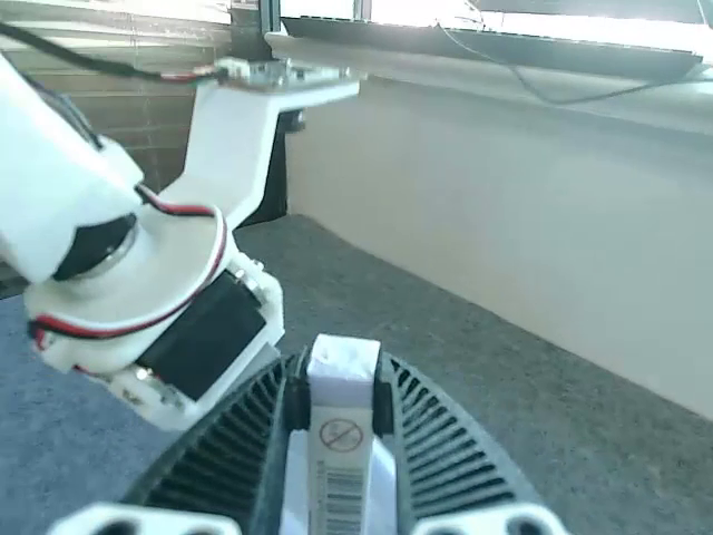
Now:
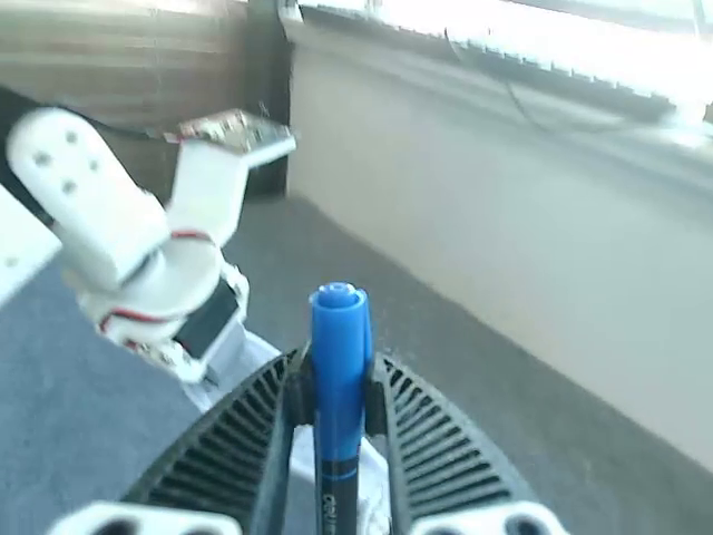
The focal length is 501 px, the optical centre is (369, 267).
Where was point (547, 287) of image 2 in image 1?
[579, 281]
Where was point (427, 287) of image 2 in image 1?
[447, 298]
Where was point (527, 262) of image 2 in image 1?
[553, 257]
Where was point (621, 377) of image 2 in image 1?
[675, 372]
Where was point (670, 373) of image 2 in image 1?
out of view
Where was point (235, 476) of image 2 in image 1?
on the gripper
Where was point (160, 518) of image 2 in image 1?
on the gripper
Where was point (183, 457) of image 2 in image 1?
on the gripper
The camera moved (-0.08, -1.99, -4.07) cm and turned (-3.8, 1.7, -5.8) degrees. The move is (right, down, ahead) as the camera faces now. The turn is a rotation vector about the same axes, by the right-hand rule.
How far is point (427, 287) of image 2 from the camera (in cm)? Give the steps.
Match in image 1: (447, 298)
Lens distortion: small
Corrected for the turn = (447, 298) rotated by (3.8, -1.7, 5.8) degrees = (430, 272)
Shift in y = 272 − 287 = -15 px
Pixels from centre = 272 − 267 = 5 px
Depth = (focal length × move down − pixels from centre × move ahead) / shift = (501 × (-1.99) − 5 × (-4.07)) / (-15) = (-996.99 − (-20.35)) / (-15) = -976.64 / (-15) = 65.1 cm
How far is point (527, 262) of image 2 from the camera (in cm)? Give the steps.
Match in image 1: (553, 257)
Lens distortion: small
Corrected for the turn = (553, 257) rotated by (3.8, -1.7, 5.8) degrees = (538, 242)
Shift in y = 242 − 262 = -20 px
Pixels from centre = 242 − 267 = -25 px
Depth = (focal length × move down − pixels from centre × move ahead) / shift = (501 × (-1.99) − (-25) × (-4.07)) / (-20) = (-996.99 − 101.75) / (-20) = -1098.74 / (-20) = 54.9 cm
